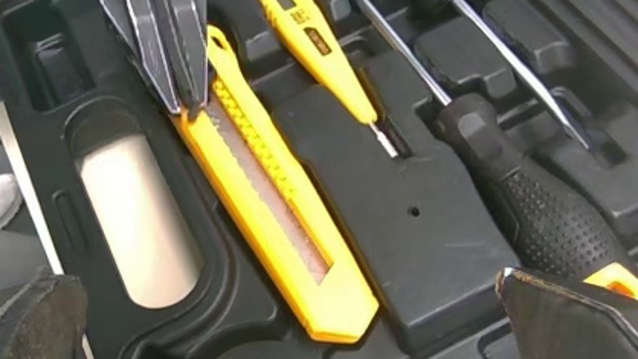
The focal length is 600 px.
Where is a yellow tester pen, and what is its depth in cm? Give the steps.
Location: (296, 0)
Endpoints: (295, 54), (330, 29)
Size in pixels = sqrt((330 - 295)^2 + (54 - 29)^2) = 43 px
Real size ≈ 1.6 cm
Distance = focal length * real size / size in pixels = 600 * 1.6 / 43 = 22.3 cm
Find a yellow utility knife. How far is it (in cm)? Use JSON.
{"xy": [281, 216], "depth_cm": 19.0}
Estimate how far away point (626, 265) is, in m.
0.159
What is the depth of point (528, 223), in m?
0.172
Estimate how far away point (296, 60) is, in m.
0.224
